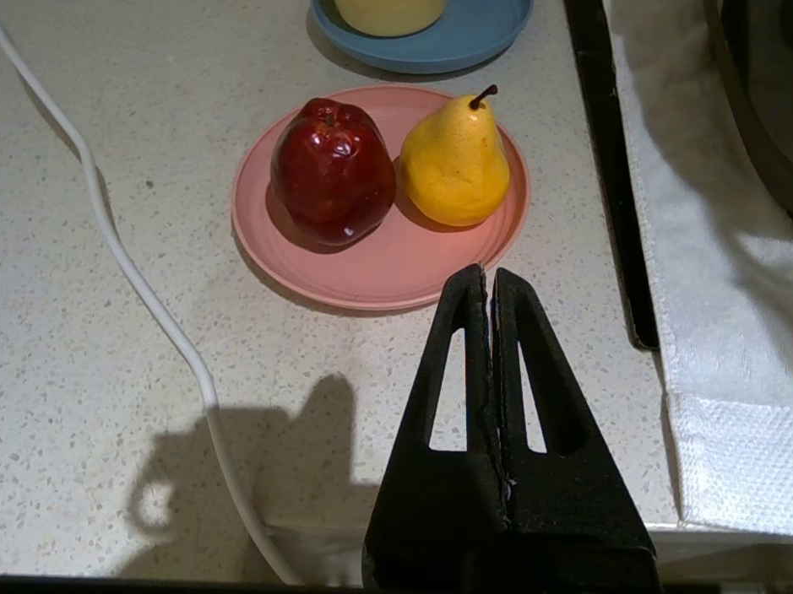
**Question:** If some code reports x(the apple) < x(the pear) for this photo, which way across the image, right or left, does its x-axis run?
A: right B: left
**Answer:** A

**Question:** To stack the pear on top of the apple, which way across the picture must the pear be moved, right or left?
A: right B: left
**Answer:** B

